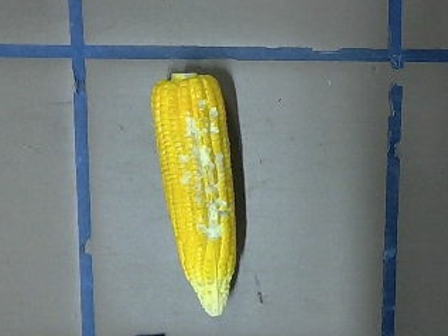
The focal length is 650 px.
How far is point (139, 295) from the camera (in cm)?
52.3
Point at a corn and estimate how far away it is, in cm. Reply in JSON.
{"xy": [187, 102], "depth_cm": 46.6}
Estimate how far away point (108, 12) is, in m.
0.488
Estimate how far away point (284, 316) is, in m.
0.525
